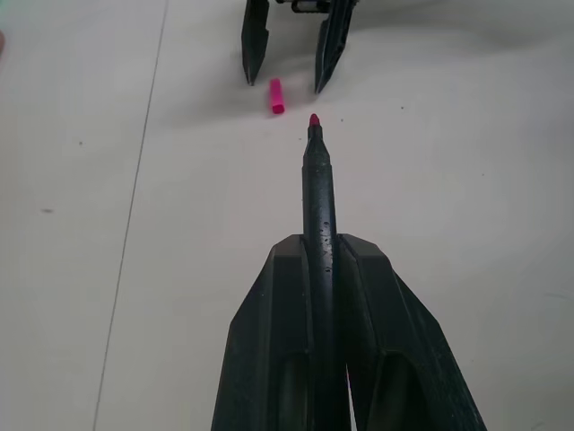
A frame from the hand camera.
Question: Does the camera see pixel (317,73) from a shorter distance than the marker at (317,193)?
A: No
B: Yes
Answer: A

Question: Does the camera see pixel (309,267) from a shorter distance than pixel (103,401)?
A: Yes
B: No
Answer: A

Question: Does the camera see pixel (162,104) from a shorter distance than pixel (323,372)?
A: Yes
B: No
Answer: B

